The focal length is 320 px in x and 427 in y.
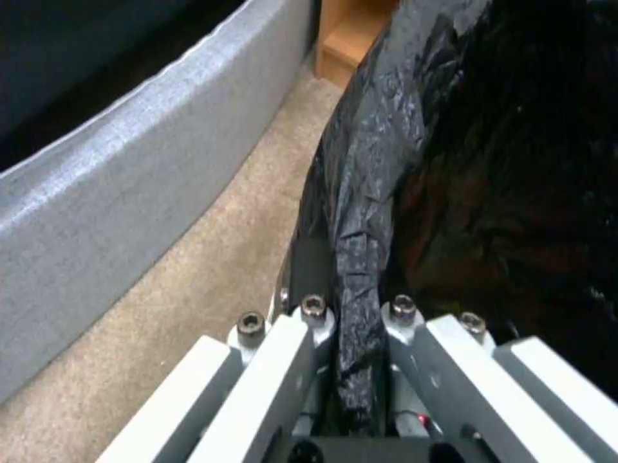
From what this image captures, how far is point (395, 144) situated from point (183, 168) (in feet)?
1.281

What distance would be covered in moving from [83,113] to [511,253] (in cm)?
41.6

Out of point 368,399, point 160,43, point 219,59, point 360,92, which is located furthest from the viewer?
point 219,59

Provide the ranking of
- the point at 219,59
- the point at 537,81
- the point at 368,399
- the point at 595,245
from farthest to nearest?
the point at 219,59 > the point at 595,245 > the point at 537,81 > the point at 368,399

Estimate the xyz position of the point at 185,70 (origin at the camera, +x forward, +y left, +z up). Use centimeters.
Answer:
(40.7, 16.1, 15.7)

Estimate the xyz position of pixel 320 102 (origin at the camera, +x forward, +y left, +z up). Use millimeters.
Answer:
(696, -26, 214)

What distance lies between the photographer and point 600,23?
0.482 feet

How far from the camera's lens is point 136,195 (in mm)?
389

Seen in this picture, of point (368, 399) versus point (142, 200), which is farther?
point (142, 200)

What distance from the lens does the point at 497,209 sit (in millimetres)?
213

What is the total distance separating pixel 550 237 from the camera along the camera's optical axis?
0.681ft

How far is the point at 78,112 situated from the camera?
33.0cm

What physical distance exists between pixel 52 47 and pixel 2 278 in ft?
0.568

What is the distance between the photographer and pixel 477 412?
0.220 feet

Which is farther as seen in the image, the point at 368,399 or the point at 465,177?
the point at 465,177

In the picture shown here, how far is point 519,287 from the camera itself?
22.5 cm

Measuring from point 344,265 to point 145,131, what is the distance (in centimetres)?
34.7

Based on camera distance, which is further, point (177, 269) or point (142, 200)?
point (177, 269)

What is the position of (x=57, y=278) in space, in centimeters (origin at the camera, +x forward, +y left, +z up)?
(34.8, 28.2, -4.0)

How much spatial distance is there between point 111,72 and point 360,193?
1.174 ft

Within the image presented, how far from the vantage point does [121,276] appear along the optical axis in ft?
1.399

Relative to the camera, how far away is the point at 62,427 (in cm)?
36.9

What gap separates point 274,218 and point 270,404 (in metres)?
0.481
